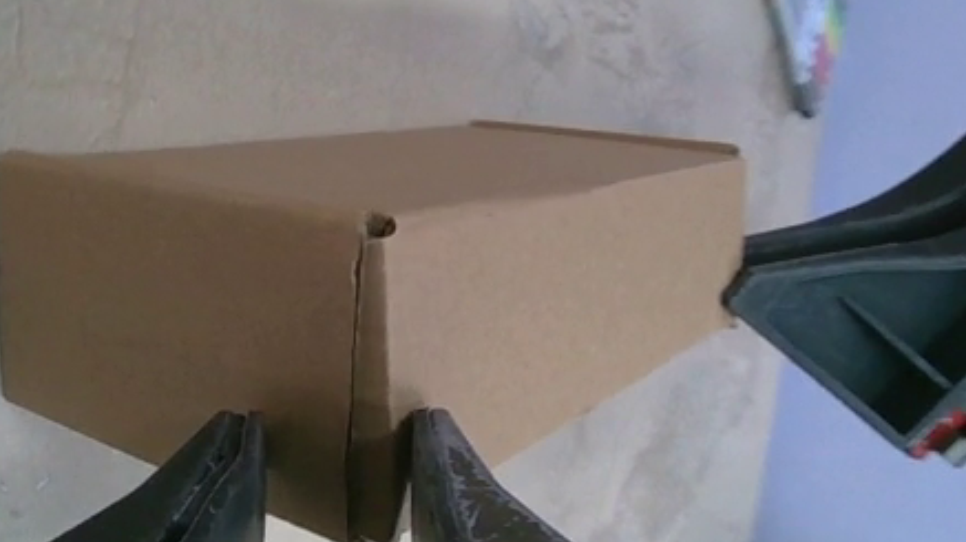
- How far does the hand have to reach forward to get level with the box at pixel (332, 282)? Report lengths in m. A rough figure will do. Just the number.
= 0.01
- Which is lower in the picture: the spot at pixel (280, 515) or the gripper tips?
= the spot at pixel (280, 515)
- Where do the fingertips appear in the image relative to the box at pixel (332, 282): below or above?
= below
